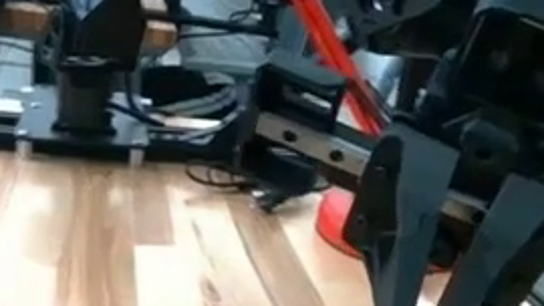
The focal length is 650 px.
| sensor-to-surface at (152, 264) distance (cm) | 49.8 |
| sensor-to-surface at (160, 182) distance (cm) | 66.2 |
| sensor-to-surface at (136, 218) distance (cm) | 57.5 |
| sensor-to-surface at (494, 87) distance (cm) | 24.3 |
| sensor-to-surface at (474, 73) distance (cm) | 24.4 |
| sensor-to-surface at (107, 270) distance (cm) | 47.9 |
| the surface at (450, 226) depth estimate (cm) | 25.3 |
